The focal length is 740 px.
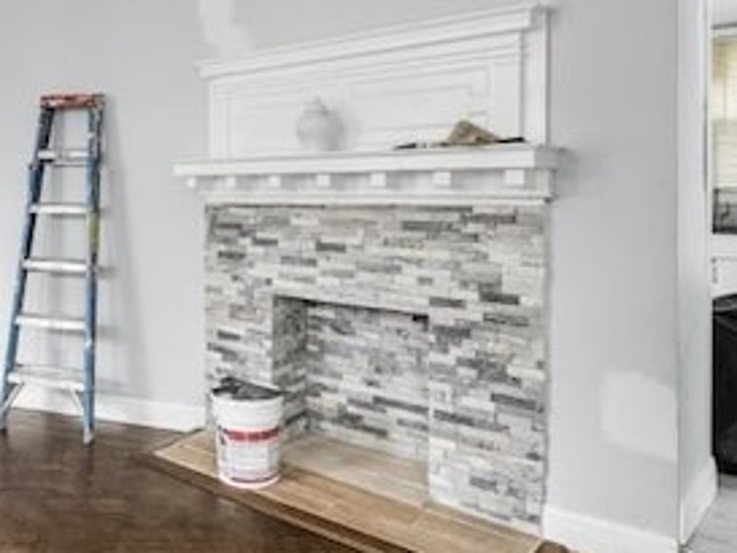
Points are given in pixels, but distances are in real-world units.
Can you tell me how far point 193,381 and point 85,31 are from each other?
1.97 m

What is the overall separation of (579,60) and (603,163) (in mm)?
368

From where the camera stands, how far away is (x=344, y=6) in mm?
3232

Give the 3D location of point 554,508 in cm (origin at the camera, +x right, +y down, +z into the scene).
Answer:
(60, 81, 294)

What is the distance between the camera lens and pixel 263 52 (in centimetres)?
334

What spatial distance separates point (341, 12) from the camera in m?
3.24

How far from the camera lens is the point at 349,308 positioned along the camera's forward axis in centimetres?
361

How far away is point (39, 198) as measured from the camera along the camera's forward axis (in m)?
3.75

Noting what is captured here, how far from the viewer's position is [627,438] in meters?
2.83

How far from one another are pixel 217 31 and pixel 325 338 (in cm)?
160

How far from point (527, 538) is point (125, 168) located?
8.12ft

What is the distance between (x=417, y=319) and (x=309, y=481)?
833 millimetres

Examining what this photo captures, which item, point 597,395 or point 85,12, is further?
point 85,12

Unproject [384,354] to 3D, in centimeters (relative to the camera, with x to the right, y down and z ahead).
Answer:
(4, 35, 355)

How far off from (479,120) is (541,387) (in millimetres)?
998

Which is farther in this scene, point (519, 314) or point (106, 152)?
point (106, 152)

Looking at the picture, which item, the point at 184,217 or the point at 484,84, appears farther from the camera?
the point at 184,217

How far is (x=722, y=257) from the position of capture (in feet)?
19.6

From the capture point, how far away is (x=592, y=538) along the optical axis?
9.46 feet

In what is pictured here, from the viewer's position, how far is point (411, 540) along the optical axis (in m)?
2.79

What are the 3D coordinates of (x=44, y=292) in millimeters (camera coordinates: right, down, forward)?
(-1820, 100, 3894)
